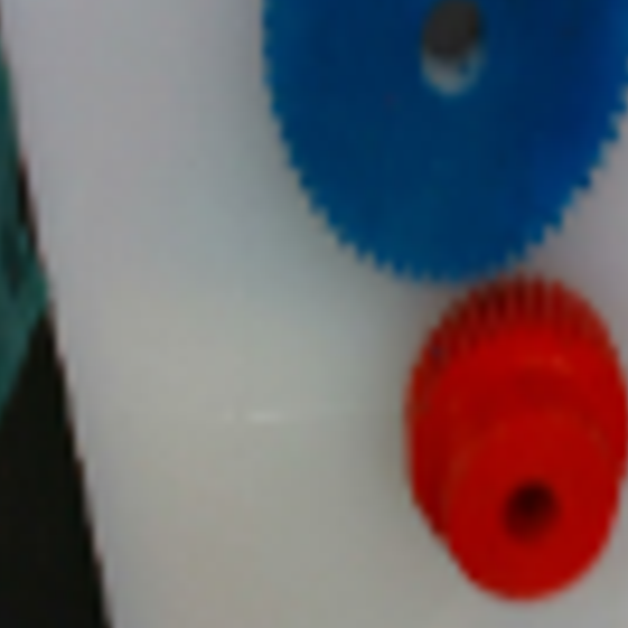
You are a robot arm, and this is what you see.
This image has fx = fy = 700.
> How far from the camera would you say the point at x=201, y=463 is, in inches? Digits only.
12.1
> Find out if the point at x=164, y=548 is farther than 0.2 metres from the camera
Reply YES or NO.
YES
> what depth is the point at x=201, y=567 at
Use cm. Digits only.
32.6
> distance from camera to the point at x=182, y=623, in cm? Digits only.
34.3
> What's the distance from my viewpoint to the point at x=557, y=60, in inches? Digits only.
8.3
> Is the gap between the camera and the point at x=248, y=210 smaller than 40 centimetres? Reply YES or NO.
YES
